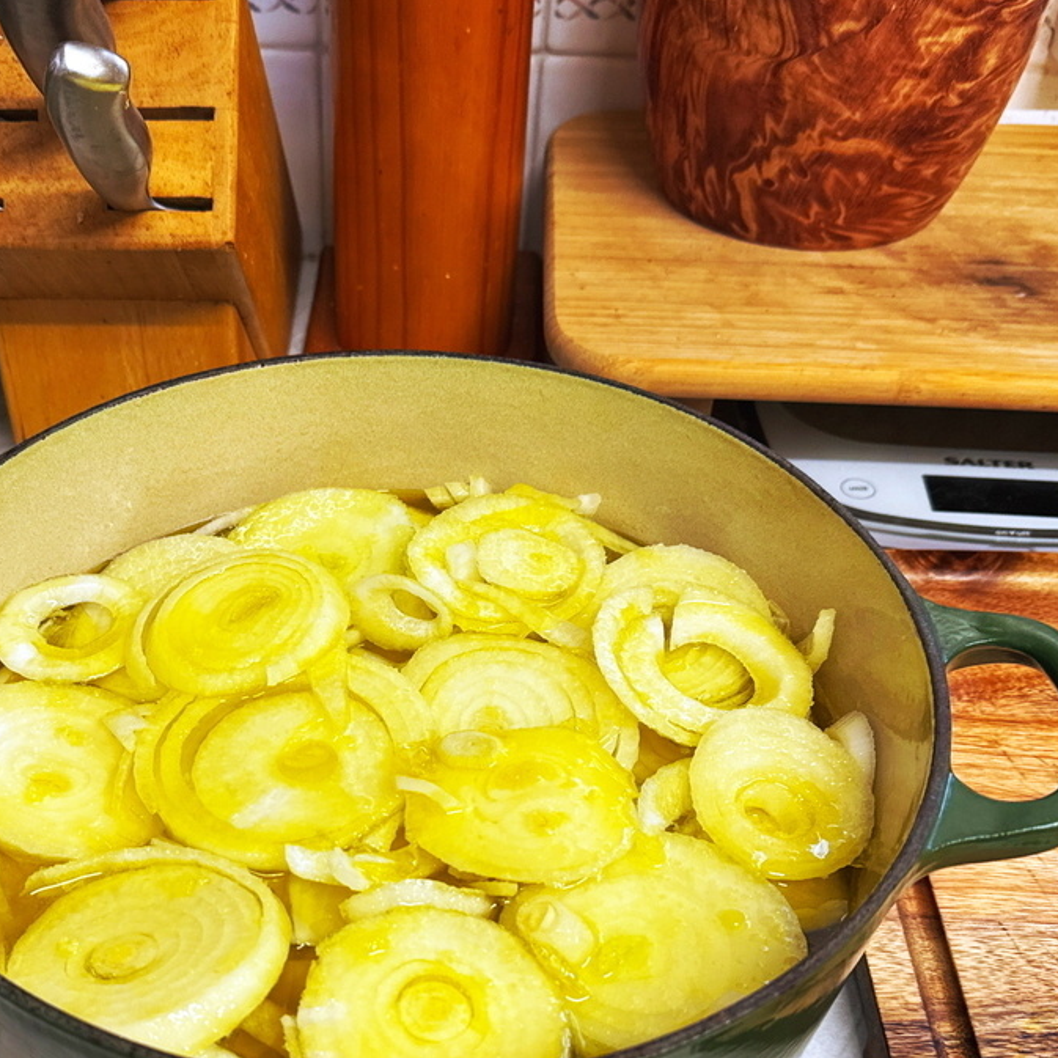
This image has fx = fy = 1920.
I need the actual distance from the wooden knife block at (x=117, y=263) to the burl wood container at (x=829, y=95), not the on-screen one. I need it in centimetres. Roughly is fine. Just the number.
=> 21
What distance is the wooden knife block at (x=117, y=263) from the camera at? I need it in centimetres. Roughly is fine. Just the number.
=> 56
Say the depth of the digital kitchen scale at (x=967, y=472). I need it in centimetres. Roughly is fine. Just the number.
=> 63
